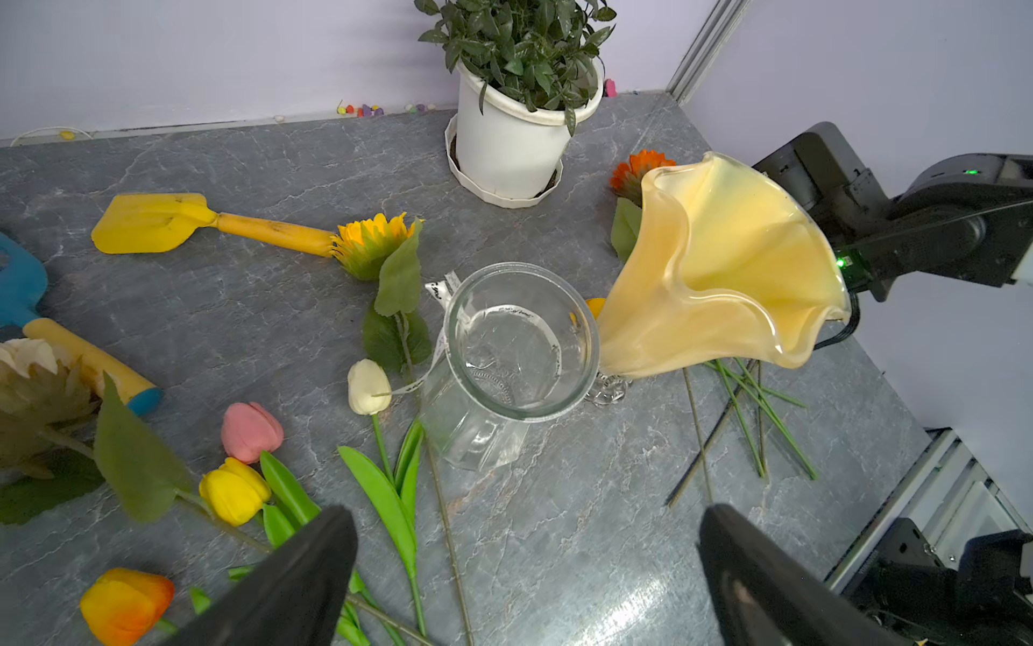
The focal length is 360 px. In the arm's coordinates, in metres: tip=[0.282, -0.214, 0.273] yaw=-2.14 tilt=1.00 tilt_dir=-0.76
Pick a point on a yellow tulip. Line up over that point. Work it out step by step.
Yellow tulip: pixel (234, 490)
Going straight down, the gripper lands at: (436, 531)
Offset right in the image ≈ -0.147 m
Offset up in the image ≈ 0.024 m
Image right, in the arm's axes = (cos(yaw), sin(yaw)) = (cos(-2.14), sin(-2.14)) = (-0.539, -0.842)
Image up, in the arm's axes = (-sin(yaw), cos(yaw)) = (0.842, -0.539)
Move = offset right × image right + offset up × image up = -0.147 × (-0.539, -0.842) + 0.024 × (0.842, -0.539) = (0.099, 0.111) m
Target = tip + move = (0.282, -0.214) + (0.099, 0.111) = (0.381, -0.103) m
Distance to move = √(0.099² + 0.111²) = 0.149 m
Already lined up (within 0.02 m)? 0.149 ≥ 0.02, so no
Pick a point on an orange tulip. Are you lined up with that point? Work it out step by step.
Orange tulip: pixel (127, 599)
Going straight down, the gripper lands at: (436, 531)
Offset right in the image ≈ -0.190 m
Offset up in the image ≈ -0.036 m
Image right, in the arm's axes = (cos(yaw), sin(yaw)) = (cos(-2.14), sin(-2.14)) = (-0.539, -0.842)
Image up, in the arm's axes = (-sin(yaw), cos(yaw)) = (0.842, -0.539)
Move = offset right × image right + offset up × image up = -0.190 × (-0.539, -0.842) + (-0.036) × (0.842, -0.539) = (0.072, 0.179) m
Target = tip + move = (0.282, -0.214) + (0.072, 0.179) = (0.354, -0.035) m
Distance to move = √(0.072² + 0.179²) = 0.193 m
Lined up (within 0.02 m)? 0.193 ≥ 0.02, so no
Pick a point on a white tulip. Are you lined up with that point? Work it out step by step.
White tulip: pixel (367, 380)
Going straight down, the gripper lands at: (436, 531)
Offset right in the image ≈ -0.073 m
Offset up in the image ≈ 0.107 m
Image right, in the arm's axes = (cos(yaw), sin(yaw)) = (cos(-2.14), sin(-2.14)) = (-0.539, -0.842)
Image up, in the arm's axes = (-sin(yaw), cos(yaw)) = (0.842, -0.539)
Move = offset right × image right + offset up × image up = -0.073 × (-0.539, -0.842) + 0.107 × (0.842, -0.539) = (0.129, 0.004) m
Target = tip + move = (0.282, -0.214) + (0.129, 0.004) = (0.411, -0.210) m
Distance to move = √(0.129² + 0.004²) = 0.129 m
Lined up (within 0.02 m)? 0.129 ≥ 0.02, so no
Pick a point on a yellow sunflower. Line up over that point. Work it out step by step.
Yellow sunflower: pixel (367, 240)
Going straight down, the gripper lands at: (436, 531)
Offset right in the image ≈ -0.093 m
Offset up in the image ≈ 0.222 m
Image right, in the arm's axes = (cos(yaw), sin(yaw)) = (cos(-2.14), sin(-2.14)) = (-0.539, -0.842)
Image up, in the arm's axes = (-sin(yaw), cos(yaw)) = (0.842, -0.539)
Move = offset right × image right + offset up × image up = -0.093 × (-0.539, -0.842) + 0.222 × (0.842, -0.539) = (0.237, -0.041) m
Target = tip + move = (0.282, -0.214) + (0.237, -0.041) = (0.519, -0.255) m
Distance to move = √(0.237² + (-0.041)²) = 0.241 m
Already lined up (within 0.02 m)? 0.241 ≥ 0.02, so no
